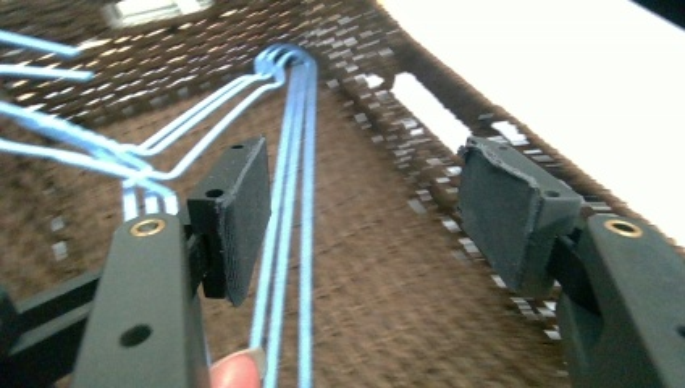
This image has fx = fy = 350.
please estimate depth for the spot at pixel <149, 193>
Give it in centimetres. About 26.9 cm from the camera.
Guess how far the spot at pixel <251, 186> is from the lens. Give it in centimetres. 9.2 cm.
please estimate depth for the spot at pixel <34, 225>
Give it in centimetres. Maybe 21.1 cm.
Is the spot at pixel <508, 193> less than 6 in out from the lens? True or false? true
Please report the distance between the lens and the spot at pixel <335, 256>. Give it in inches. Somewhere near 10.1 in.
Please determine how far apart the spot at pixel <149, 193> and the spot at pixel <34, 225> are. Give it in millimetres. Roughly 72 mm.
